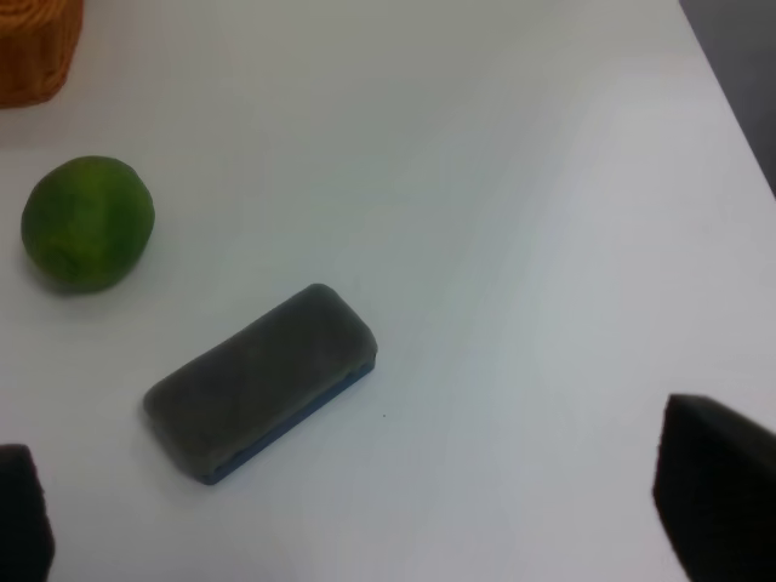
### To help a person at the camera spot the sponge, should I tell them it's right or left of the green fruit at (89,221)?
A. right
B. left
A.

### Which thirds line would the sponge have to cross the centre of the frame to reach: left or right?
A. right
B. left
A.

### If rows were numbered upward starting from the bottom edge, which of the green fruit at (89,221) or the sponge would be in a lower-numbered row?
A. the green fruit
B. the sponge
B.

